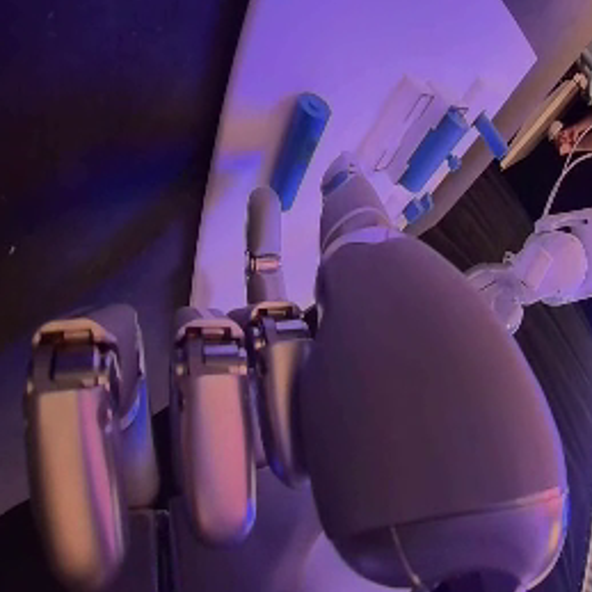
What's the camera's distance to the bar at column 298, row 147?
(A) 5.8 cm
(B) 12.2 cm
(C) 25.6 cm
(D) 2.7 cm
B
What's the camera's distance to the spot at column 584, row 451?
(A) 240.6 cm
(B) 393.2 cm
(C) 147.2 cm
C
What's the camera's distance to the spot at column 126, row 273?
(A) 14.0 cm
(B) 30.5 cm
A
